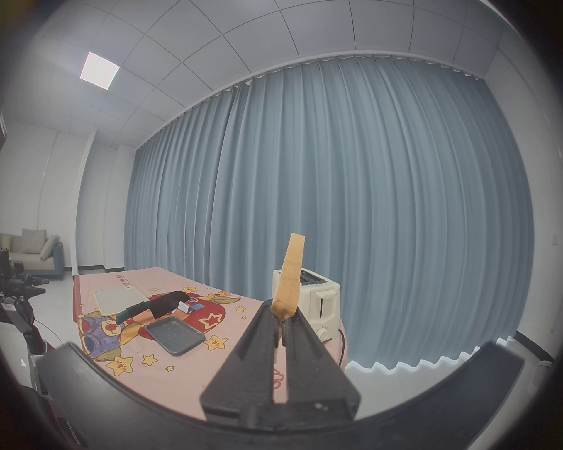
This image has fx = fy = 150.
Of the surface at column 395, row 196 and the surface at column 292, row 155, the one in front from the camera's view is the surface at column 395, row 196.
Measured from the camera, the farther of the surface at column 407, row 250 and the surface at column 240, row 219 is the surface at column 240, row 219.
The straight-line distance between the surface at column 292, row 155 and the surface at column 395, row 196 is 80 cm.
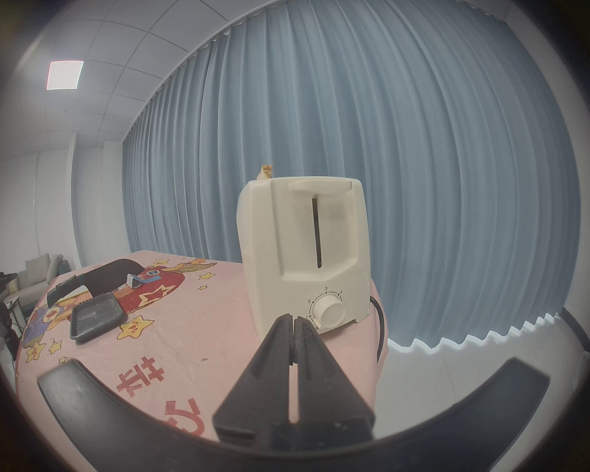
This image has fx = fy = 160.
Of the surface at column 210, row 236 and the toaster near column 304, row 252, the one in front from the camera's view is the toaster near column 304, row 252.
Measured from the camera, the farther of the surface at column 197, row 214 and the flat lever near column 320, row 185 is the surface at column 197, row 214.
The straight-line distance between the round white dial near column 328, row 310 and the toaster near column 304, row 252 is 6 cm.
